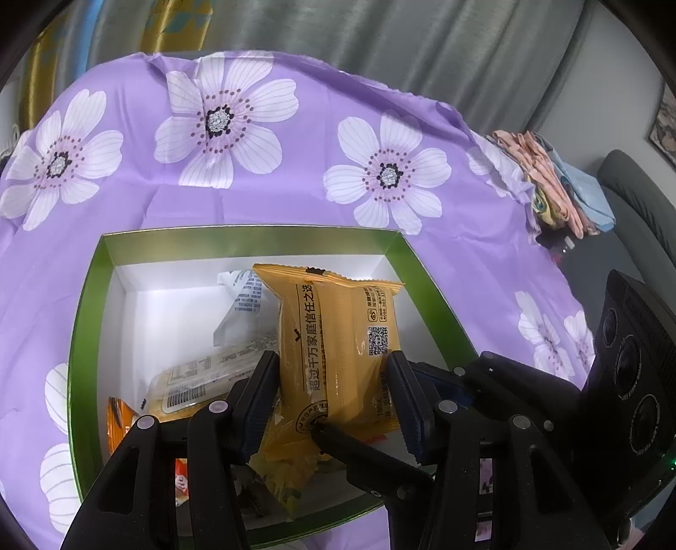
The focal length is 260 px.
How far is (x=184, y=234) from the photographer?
0.525 feet

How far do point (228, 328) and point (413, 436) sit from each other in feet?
0.439

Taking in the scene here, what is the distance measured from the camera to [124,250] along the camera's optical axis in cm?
14.4

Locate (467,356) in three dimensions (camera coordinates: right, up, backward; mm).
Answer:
(103, -52, -180)

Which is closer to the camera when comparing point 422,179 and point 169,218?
point 169,218

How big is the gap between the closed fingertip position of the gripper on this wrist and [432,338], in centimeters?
12.0

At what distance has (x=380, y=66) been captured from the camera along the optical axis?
0.605 m

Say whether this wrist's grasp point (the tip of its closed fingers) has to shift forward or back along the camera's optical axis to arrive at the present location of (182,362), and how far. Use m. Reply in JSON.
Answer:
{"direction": "forward", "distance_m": 0.034}

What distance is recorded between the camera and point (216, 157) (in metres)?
0.314

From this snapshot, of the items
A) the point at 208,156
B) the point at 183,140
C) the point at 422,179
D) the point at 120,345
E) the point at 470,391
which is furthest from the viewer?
the point at 422,179

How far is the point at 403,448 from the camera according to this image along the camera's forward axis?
17.2 centimetres

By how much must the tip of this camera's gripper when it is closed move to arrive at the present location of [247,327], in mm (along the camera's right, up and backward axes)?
(-57, 10, -32)

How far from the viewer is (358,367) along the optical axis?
107 mm

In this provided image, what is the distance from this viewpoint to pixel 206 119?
0.895 feet

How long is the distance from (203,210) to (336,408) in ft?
0.891

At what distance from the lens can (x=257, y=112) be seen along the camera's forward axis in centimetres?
29.5

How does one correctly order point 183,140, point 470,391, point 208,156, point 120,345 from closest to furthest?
point 470,391 → point 120,345 → point 183,140 → point 208,156

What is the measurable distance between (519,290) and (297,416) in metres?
0.501

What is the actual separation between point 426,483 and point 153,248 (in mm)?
211

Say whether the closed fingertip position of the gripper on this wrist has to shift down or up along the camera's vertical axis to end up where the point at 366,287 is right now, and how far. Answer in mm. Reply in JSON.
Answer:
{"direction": "up", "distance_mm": 36}

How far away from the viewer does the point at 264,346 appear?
153 mm

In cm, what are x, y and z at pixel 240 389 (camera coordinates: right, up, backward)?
(-3.4, -3.6, -8.5)

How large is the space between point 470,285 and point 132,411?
15.90 inches

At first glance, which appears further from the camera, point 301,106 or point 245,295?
point 301,106

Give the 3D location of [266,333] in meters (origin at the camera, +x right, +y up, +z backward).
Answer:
(-0.045, -0.029, -0.163)

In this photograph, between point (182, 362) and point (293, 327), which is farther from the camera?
point (182, 362)

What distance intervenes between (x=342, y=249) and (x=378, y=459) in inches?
7.31
